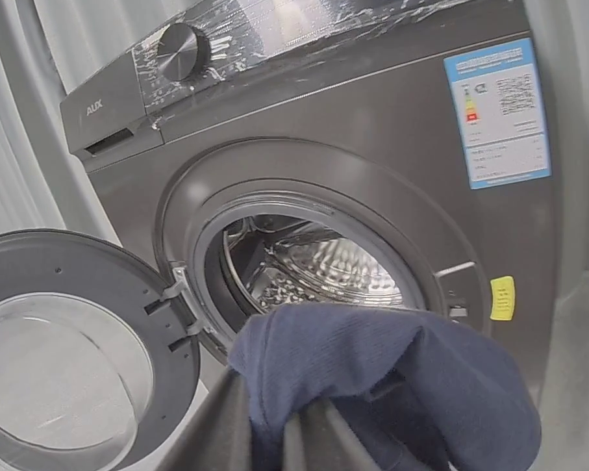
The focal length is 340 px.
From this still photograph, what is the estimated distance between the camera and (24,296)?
38.0 cm

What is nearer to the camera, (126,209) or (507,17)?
(507,17)

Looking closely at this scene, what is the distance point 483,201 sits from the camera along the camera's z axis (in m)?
0.270

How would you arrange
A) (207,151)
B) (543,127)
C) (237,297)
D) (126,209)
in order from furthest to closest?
(237,297) → (126,209) → (207,151) → (543,127)

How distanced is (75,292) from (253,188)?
297 mm

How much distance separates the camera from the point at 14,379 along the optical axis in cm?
38.0

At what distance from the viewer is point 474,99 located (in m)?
0.230

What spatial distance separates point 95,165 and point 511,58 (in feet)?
1.729

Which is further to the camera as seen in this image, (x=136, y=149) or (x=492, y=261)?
(x=136, y=149)

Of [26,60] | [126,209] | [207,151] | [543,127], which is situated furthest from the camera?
[26,60]

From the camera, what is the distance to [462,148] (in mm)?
254

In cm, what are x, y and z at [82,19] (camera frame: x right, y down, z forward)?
(-71.2, -71.5, 85.0)

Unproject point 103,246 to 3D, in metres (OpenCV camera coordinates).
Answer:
(-0.269, 0.022, 0.436)

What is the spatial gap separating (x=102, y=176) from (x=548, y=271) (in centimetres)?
57.0

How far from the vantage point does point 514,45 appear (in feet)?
0.650

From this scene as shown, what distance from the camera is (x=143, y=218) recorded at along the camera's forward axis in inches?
18.35

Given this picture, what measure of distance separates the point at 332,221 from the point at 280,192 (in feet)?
0.208

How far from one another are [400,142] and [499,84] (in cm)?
9.2

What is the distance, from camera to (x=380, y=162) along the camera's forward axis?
0.290 meters

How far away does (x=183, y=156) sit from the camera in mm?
371

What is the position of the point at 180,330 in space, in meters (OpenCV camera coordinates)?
(-0.172, 0.151, 0.501)

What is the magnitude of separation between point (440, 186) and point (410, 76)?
9.6 centimetres
